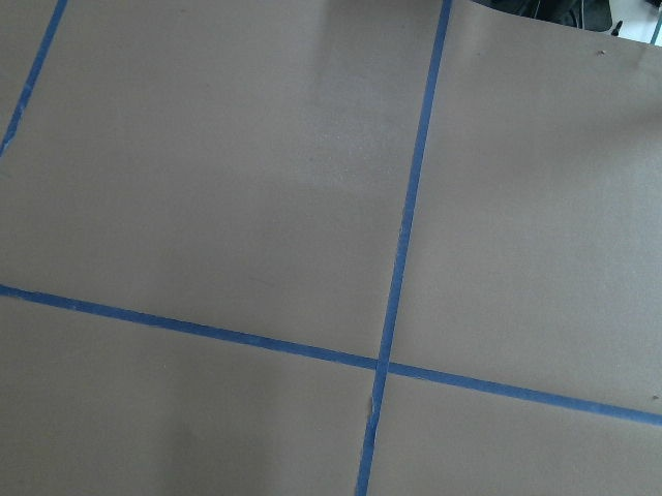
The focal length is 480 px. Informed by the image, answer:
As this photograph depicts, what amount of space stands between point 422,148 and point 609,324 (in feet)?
0.824

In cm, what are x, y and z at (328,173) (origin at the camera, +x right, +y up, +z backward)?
(-0.4, 7.4, -47.9)

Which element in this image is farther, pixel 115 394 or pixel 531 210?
pixel 531 210

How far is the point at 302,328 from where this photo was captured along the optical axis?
1.459ft

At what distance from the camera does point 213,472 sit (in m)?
0.414

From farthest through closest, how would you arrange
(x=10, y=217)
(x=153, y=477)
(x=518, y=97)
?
(x=518, y=97) > (x=10, y=217) > (x=153, y=477)

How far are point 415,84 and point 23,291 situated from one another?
434 mm

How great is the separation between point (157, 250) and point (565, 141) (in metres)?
0.428

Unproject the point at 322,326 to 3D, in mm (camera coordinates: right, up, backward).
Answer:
(-9, -74, -446)

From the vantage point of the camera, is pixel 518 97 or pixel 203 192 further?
pixel 518 97

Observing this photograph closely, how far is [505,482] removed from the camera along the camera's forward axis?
426 mm

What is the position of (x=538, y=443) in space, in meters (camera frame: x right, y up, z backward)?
(0.187, -0.180, -0.434)

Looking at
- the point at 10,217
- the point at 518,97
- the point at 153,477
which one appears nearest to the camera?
the point at 153,477

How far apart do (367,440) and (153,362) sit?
0.205 meters

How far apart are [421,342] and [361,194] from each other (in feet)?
0.507

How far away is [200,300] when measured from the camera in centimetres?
44.5

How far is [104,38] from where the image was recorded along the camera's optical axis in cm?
49.8

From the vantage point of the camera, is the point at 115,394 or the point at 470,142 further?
the point at 470,142

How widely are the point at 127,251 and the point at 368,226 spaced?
23.1cm

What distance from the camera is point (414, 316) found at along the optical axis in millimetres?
453

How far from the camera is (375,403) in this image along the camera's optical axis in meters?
0.434

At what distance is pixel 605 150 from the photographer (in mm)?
502

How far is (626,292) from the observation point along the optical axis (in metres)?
0.470
